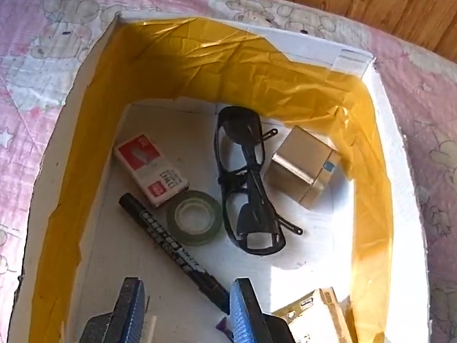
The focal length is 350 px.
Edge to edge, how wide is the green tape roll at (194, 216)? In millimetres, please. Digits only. 45
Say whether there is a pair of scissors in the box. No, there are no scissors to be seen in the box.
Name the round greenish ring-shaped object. A roll of tape
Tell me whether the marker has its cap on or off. The marker has its cap on.
